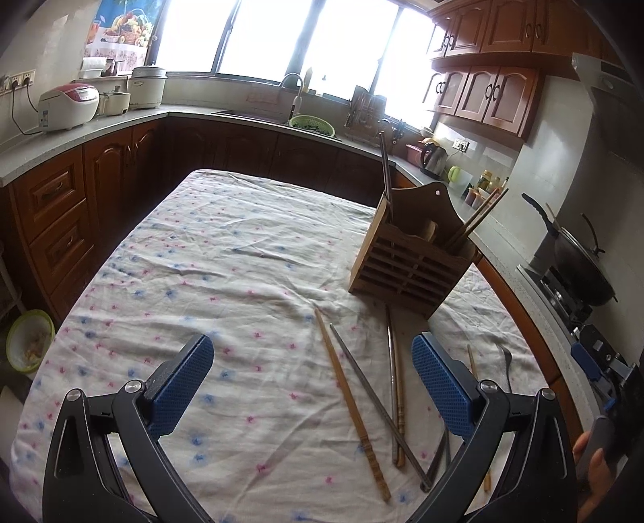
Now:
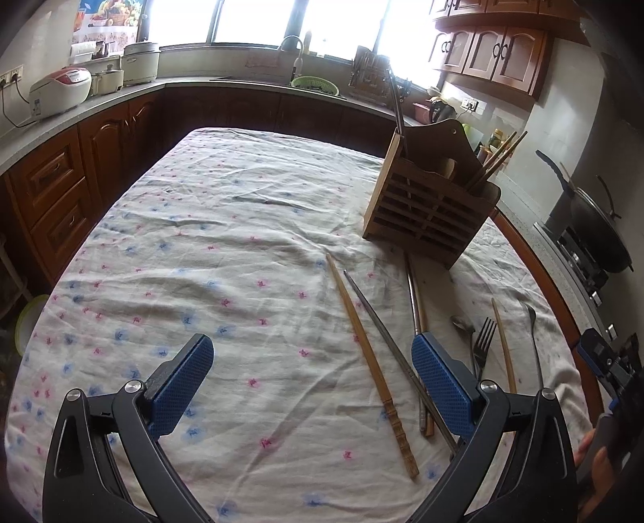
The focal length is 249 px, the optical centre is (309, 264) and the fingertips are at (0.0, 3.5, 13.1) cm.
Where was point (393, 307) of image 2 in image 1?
[372, 356]
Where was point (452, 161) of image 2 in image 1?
[433, 225]
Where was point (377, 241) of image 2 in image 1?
[362, 295]
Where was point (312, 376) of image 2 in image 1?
[300, 415]
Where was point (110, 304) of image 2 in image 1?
[122, 344]
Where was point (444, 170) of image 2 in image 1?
[425, 233]
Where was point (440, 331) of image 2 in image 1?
[415, 378]
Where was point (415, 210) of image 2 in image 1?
[397, 269]
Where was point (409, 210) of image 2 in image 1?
[392, 269]
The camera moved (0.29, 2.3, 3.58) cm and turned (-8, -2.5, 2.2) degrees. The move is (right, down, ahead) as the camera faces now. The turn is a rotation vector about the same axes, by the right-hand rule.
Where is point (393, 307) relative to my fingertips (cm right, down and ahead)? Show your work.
Match in image 1: (372, 356)
Lens distortion: too large to triangulate
Depth: about 24.3 cm
Right of the camera: about 8.5 cm
Down from the camera: about 4.4 cm
From the fingertips = (right, down, depth) - fingertips = (8.5, 4.4, 24.3) - (0.0, 3.5, 13.1) = (8.5, 0.9, 11.2) cm
Between the fingers? no
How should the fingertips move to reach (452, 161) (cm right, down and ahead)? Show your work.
Match in image 1: (433, 225)
Lens distortion: too large to triangulate
Depth: about 23.7 cm
Right of the camera: about 16.5 cm
Down from the camera: about -11.9 cm
From the fingertips = (right, down, depth) - fingertips = (16.5, -11.9, 23.7) - (0.0, 3.5, 13.1) = (16.5, -15.4, 10.6) cm
Between the fingers? no
